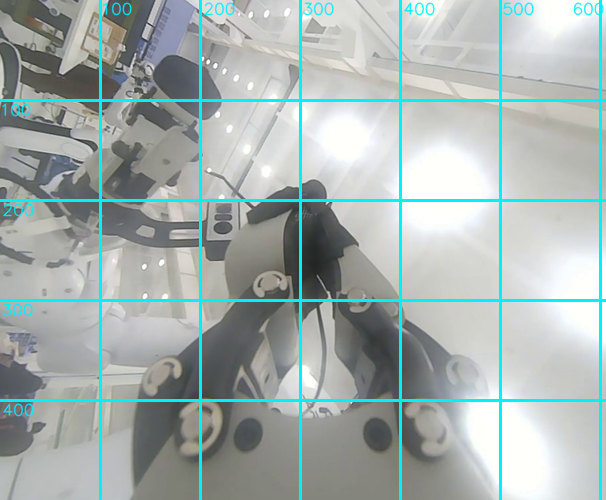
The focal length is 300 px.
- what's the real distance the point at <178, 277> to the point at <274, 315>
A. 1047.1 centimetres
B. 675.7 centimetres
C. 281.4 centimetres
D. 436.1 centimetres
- B
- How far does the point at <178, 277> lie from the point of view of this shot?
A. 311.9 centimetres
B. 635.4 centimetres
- B
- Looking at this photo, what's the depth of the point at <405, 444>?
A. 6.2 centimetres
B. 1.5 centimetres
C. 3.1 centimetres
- A
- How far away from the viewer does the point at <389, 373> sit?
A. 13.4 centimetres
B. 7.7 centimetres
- B
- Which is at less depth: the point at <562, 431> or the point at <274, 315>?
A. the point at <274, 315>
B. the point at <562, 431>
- A
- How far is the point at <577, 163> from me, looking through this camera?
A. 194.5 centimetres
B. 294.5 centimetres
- B
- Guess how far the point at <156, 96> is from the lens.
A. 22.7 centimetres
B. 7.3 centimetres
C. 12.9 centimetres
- A
